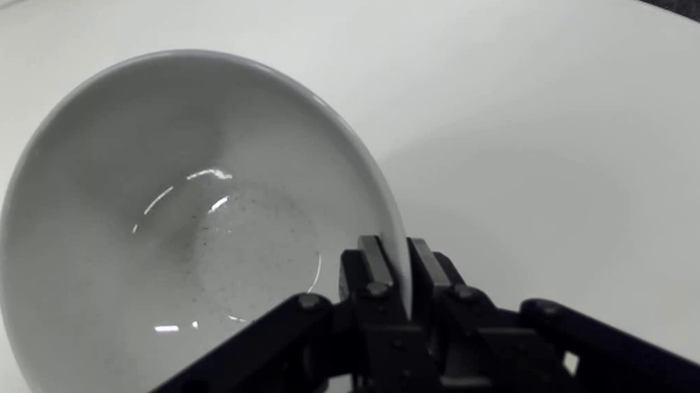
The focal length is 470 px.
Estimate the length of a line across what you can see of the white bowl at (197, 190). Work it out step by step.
Real size: about 14.5 cm
Opposite edges: (7, 328), (348, 126)
Size in the image = sqrt((348 - 7)^2 + (328 - 126)^2) = 396 px
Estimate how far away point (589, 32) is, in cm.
30.4
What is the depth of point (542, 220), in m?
0.299
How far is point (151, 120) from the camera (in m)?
0.189
